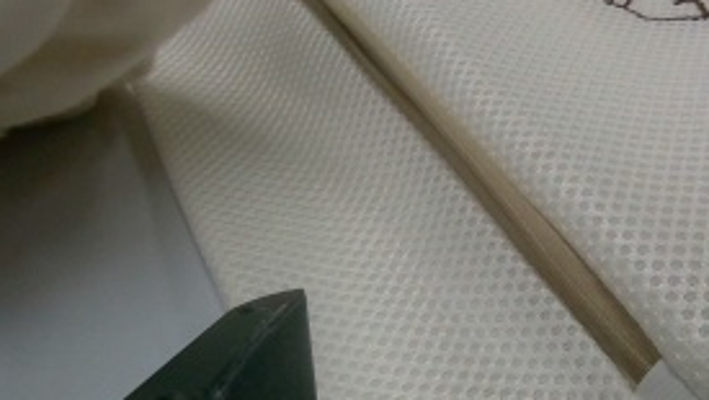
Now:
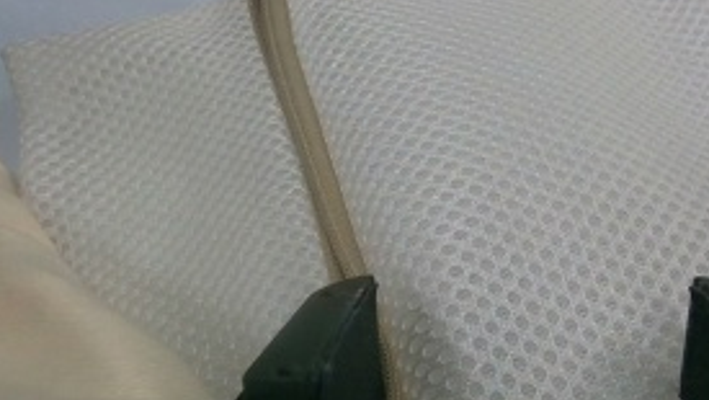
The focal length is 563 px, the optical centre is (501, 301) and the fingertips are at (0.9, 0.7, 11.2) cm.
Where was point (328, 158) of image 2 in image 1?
[345, 4]
